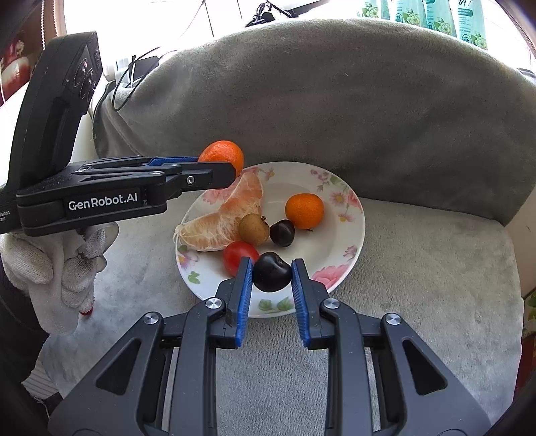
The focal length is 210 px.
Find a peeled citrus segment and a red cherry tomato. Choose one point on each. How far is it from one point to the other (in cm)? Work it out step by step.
Peeled citrus segment: at (211, 232), depth ≈ 18.0 cm
Red cherry tomato: at (237, 250), depth ≈ 16.7 cm
Difference across the image ≈ 2.9 cm
Depth difference = 18.0 − 16.7 = 1.3 cm
Straight-line distance = √(difference across the image² + depth difference²) = √(2.9² + 1.3²) = 3.2 cm
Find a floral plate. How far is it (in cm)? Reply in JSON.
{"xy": [330, 250], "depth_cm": 16.5}
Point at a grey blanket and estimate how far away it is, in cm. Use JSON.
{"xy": [410, 112], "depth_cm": 13.3}
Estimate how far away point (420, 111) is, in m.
0.13
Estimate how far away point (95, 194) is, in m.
0.06
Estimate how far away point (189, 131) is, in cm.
23.3
